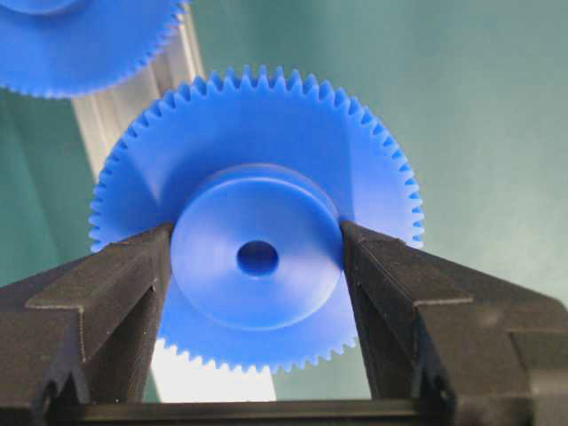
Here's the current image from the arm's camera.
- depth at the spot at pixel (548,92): 29.0 centimeters
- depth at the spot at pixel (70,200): 31.5 centimeters
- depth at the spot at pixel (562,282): 32.5 centimeters
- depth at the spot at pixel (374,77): 28.9 centimeters
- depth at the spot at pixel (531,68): 28.7 centimeters
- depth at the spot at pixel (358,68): 28.8 centimeters
